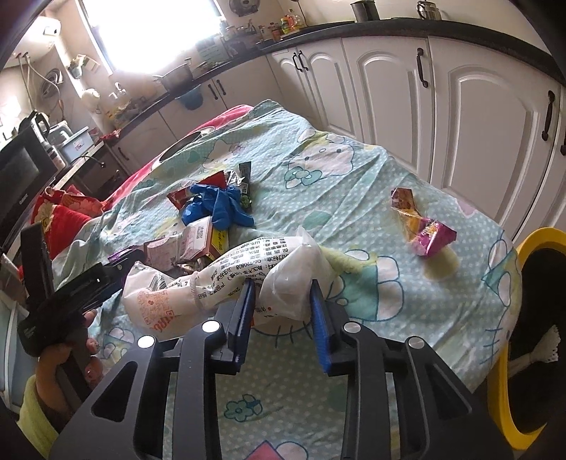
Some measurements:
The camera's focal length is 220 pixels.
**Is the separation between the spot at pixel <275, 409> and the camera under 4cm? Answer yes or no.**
No

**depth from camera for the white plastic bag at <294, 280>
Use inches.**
4.4in

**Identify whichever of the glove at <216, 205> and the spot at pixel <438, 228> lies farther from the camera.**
The glove at <216, 205>

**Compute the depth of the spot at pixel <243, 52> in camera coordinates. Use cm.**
138.1cm

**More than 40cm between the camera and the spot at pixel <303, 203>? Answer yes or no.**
No

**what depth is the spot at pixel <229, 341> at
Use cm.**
7.4cm

